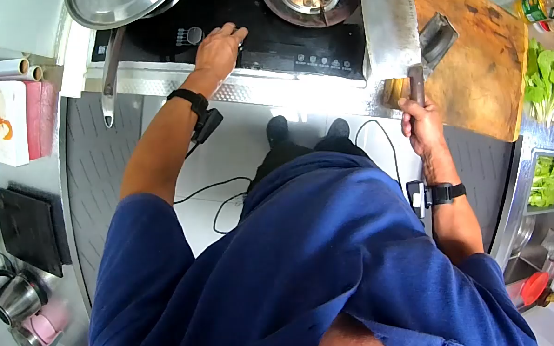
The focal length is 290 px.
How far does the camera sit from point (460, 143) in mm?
1112

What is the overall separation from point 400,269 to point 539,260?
124.6 centimetres

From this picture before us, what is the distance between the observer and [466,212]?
0.410 metres

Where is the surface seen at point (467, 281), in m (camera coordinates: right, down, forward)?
(0.191, 0.121, 0.233)

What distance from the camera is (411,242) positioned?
27.9 centimetres

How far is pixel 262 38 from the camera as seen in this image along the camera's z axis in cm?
59.3

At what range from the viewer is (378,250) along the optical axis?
0.867ft

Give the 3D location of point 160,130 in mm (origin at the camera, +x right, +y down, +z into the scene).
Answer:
(-165, -55, 377)

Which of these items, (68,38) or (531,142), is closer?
(68,38)

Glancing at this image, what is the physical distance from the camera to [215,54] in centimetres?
48.8

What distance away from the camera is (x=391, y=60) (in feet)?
1.535

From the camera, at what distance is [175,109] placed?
410mm

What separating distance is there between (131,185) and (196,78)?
0.777ft

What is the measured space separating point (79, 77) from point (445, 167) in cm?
87.6

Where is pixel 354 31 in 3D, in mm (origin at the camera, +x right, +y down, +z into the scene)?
(181, -330, 596)

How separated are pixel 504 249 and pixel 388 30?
89.3cm

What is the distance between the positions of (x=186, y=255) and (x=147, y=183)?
0.112 m

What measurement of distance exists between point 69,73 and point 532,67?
4.479 ft

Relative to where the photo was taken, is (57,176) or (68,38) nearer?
(68,38)

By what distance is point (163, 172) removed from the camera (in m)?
0.365
